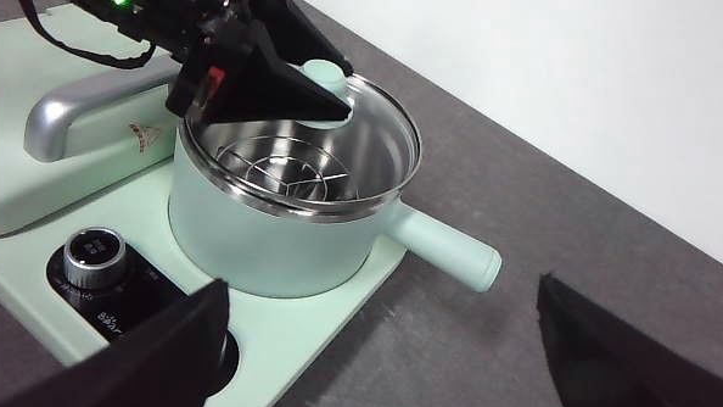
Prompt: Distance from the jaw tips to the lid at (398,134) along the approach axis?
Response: 273 mm

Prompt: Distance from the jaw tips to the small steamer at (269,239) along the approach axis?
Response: 185 mm

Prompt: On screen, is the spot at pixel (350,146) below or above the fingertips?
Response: above

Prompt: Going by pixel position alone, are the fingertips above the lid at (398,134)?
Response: no

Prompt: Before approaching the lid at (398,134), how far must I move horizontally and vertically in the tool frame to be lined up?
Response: 11 mm right, 52 mm down

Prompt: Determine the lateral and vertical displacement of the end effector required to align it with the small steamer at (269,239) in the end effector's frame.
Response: 69 mm left, 88 mm down

